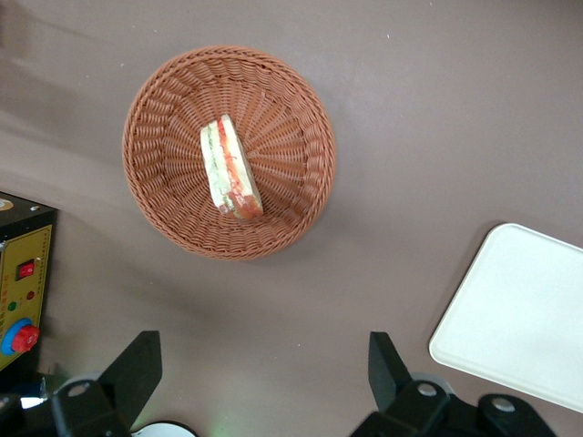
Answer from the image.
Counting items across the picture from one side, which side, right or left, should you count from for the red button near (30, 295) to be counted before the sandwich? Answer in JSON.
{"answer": "left"}
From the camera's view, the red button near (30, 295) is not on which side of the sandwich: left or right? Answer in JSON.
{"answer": "right"}
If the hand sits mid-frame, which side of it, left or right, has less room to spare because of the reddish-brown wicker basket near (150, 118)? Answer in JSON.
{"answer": "left"}
